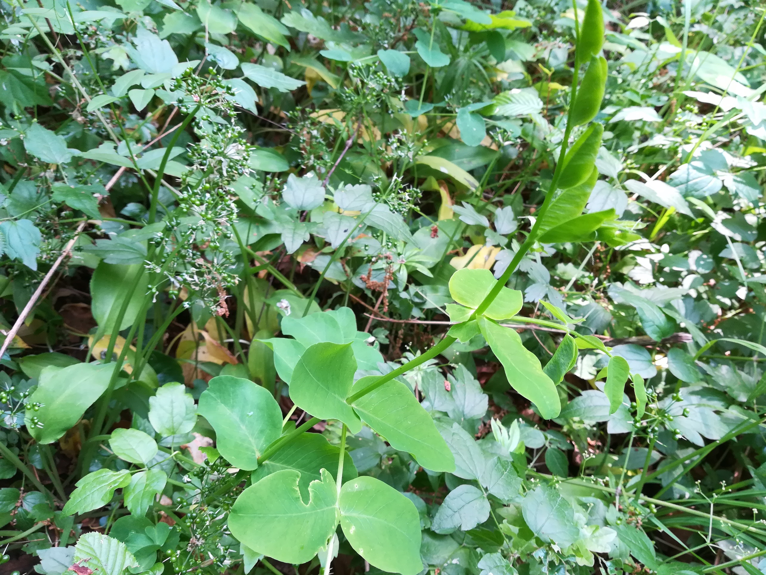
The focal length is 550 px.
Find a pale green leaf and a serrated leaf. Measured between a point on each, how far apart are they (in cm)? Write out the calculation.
Pale green leaf: pixel (326, 382), depth ≈ 26.2 cm
Serrated leaf: pixel (95, 490), depth ≈ 29.5 cm
Offset in the image plane ≈ 14.2 cm
Depth offset = 29.5 − 26.2 = 3.3 cm
Straight-line distance = √(offset in the image plane² + depth offset²) = √(14.2² + 3.3²) = 14.6 cm
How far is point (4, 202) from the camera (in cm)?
38.9
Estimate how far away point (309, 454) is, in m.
0.294
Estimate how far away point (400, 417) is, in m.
0.264
